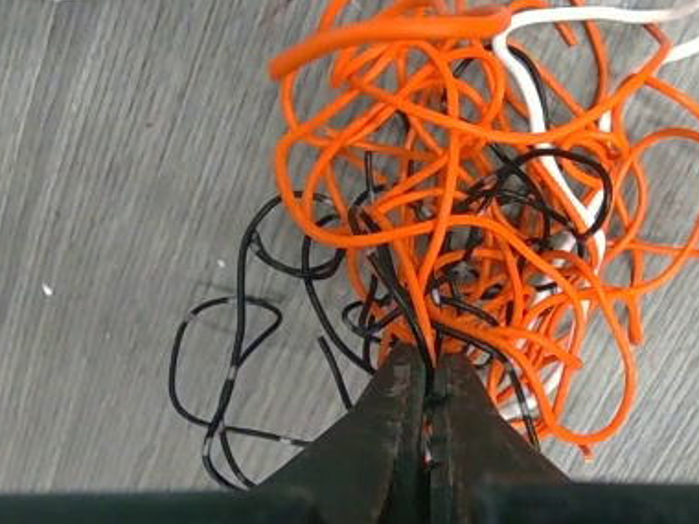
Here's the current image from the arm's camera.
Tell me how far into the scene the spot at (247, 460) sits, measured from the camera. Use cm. 22.2 cm.
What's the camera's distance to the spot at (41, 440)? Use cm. 22.6 cm.
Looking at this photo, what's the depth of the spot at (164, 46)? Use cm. 18.7 cm.
